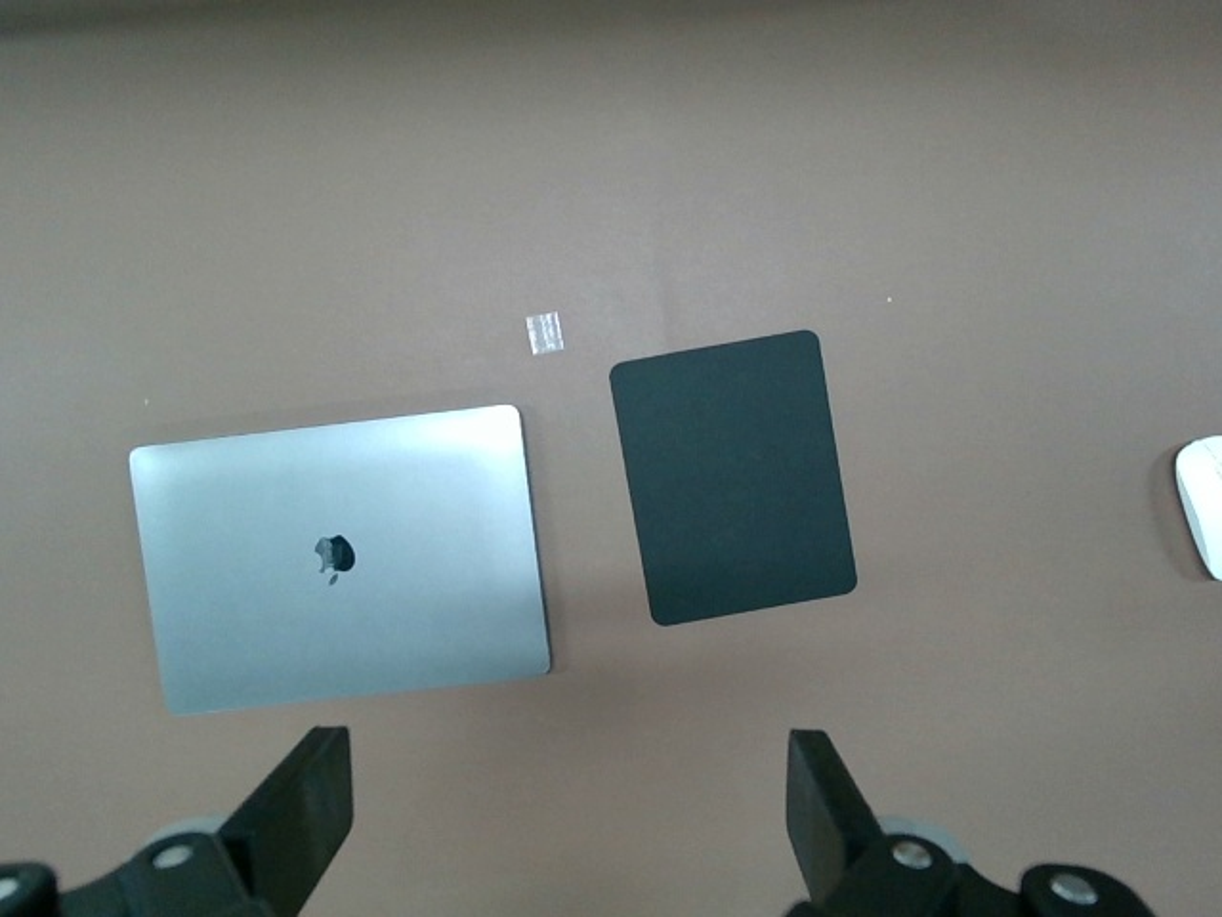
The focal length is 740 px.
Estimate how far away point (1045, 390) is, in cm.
57.2
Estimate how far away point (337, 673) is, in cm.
57.5
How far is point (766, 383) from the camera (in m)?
0.57
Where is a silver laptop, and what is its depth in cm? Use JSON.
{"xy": [346, 558], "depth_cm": 57.0}
